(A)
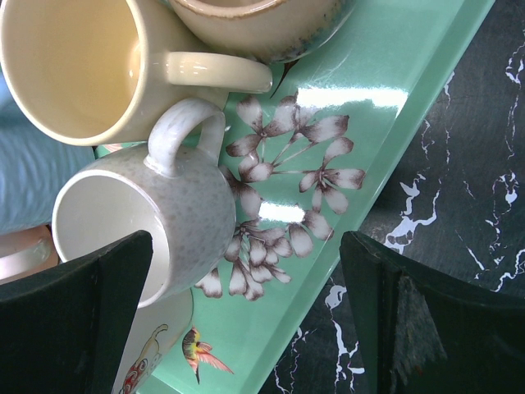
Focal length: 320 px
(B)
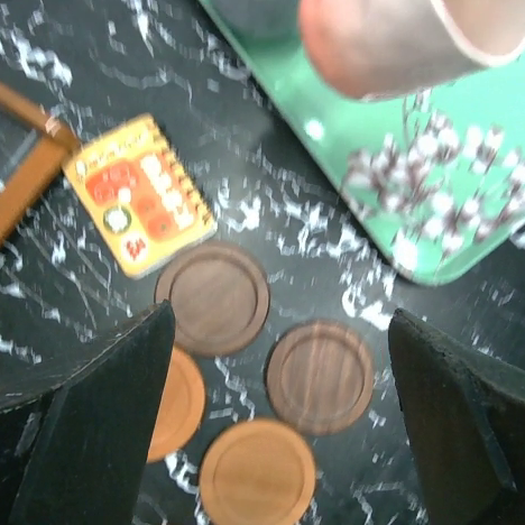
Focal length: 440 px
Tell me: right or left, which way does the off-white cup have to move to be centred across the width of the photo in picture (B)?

left

